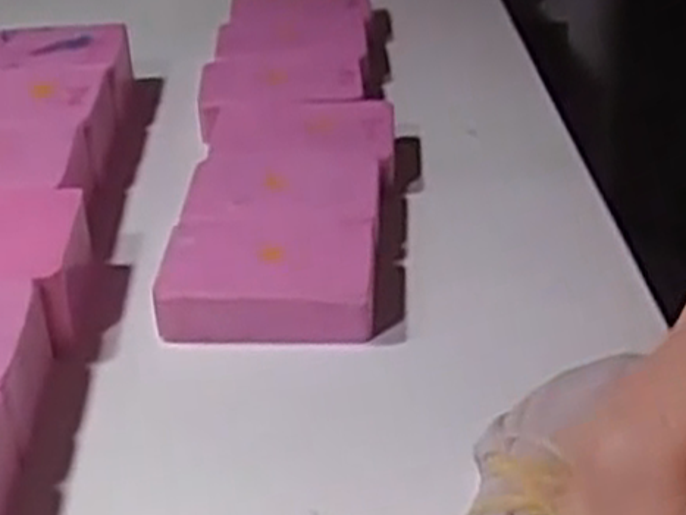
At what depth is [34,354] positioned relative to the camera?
319 millimetres

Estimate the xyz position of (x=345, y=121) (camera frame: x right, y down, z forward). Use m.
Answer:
(0.001, -0.053, 0.434)

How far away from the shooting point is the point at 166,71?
521mm

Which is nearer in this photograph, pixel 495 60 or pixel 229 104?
pixel 229 104

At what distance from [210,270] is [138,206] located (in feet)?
0.267

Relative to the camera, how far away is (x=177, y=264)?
14.14 inches

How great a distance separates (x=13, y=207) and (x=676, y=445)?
0.284 meters

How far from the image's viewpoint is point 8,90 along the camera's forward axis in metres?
0.442

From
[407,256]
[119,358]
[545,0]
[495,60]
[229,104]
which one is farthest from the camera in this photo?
[545,0]

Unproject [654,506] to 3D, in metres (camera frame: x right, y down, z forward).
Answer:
(0.035, 0.028, 0.132)

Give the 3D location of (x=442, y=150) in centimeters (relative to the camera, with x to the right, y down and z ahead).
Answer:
(3.9, -4.2, 44.6)

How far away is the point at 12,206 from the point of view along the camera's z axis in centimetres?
37.1

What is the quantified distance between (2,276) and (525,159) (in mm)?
207

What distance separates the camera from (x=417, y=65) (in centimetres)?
51.0

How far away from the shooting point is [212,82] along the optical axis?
465 mm

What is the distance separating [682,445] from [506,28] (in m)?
0.433

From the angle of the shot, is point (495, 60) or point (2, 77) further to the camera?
point (495, 60)

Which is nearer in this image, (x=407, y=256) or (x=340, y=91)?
(x=407, y=256)

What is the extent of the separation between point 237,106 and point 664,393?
333 mm

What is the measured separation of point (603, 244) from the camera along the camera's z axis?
15.50 inches

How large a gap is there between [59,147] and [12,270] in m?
0.079

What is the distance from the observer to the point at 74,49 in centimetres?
46.8

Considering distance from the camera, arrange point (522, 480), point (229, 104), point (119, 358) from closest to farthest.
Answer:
point (522, 480)
point (119, 358)
point (229, 104)
